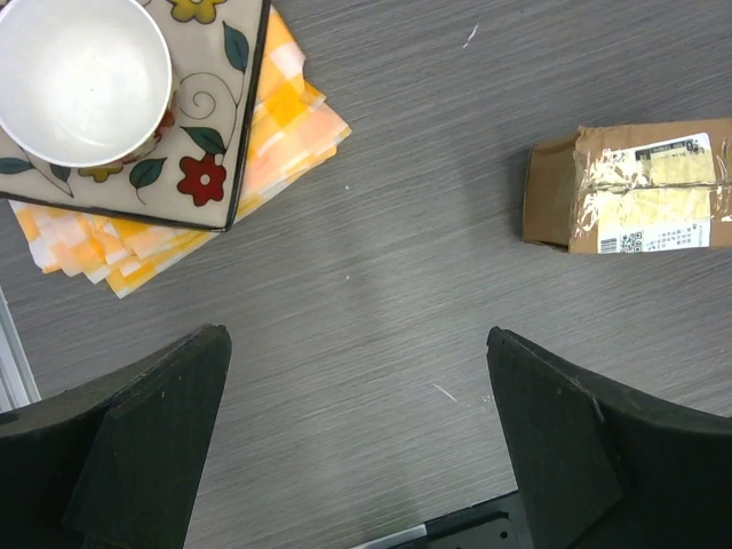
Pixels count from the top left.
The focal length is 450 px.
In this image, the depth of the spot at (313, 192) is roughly 36 centimeters.
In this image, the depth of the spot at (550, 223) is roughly 31 centimeters.
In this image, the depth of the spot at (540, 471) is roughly 10 centimeters.
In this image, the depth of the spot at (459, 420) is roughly 37 centimeters.
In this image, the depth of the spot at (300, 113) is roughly 33 centimeters.
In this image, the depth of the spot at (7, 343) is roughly 36 centimeters.
